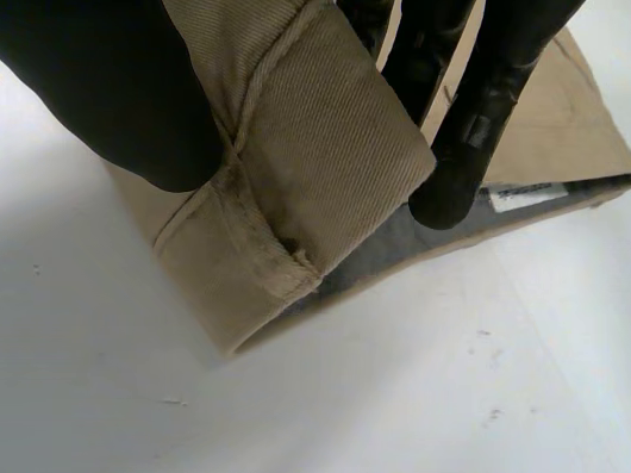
Could you tell me how far apart the small white label at <526, 197> and the point at <135, 300> really are in cm? Tell me briefly.

Roughly 21.8 centimeters in a straight line.

The point at <537, 374> is how far from the point at <616, 16> in cm? Tell me briefly.

38.9 centimeters or so.

Tell me: the point at <537, 374> or the small white label at <526, 197>, which is nearer the camera? Answer in a sentence.

Pretty sure it's the point at <537, 374>.

Are the camera and the point at <616, 16> more than 20 centimeters apart?

Yep

How far does the camera sit from the point at <629, 430> in cm? Answer in a sentence.

That's 24.5 centimeters.

